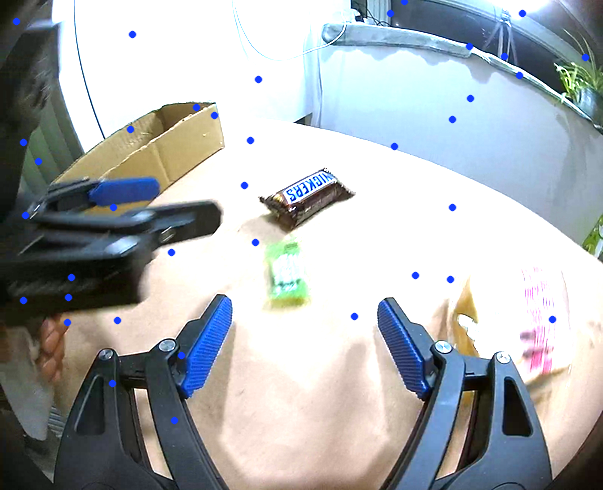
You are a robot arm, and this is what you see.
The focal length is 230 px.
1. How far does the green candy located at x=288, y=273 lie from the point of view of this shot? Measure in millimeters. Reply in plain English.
Roughly 151 mm from the viewpoint.
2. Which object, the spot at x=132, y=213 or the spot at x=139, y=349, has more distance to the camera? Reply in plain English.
The spot at x=139, y=349 is further away.
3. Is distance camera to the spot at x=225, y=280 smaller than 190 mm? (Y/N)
Y.
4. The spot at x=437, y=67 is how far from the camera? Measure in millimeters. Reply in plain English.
Its depth is about 400 mm.
